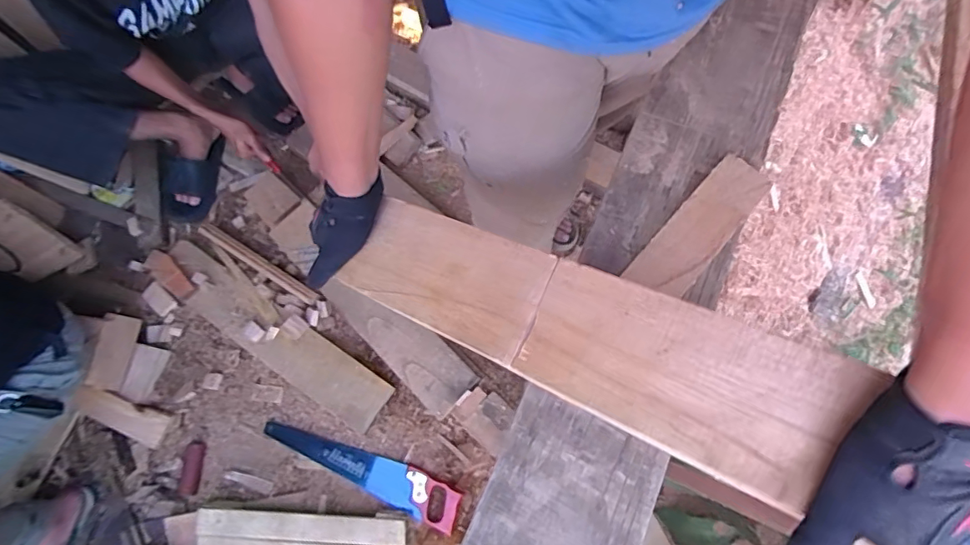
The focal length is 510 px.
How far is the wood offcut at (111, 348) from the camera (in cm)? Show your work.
Edges: (111, 313), (111, 390)
True span ≈ 17.3 cm
Span in pixels = 390 - 313 = 77 px
Distance from the camera = focal length × true span / span in pixels = 510 × 17.3 / 77 = 114.6 cm
